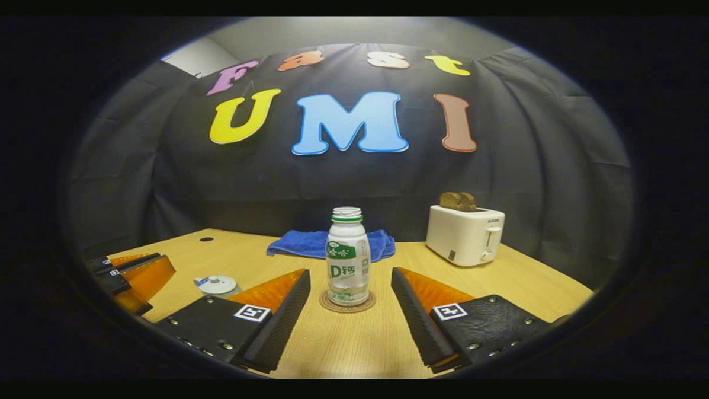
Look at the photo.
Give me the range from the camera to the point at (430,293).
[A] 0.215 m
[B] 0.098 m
[B]
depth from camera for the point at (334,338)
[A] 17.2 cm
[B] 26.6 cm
[A]
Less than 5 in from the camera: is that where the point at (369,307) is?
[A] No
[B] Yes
[A]
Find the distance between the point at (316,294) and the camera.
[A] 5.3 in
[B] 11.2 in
[B]
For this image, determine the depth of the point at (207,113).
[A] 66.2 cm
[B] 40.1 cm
[A]
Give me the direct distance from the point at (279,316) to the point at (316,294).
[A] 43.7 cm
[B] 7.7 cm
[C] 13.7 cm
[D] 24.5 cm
[D]
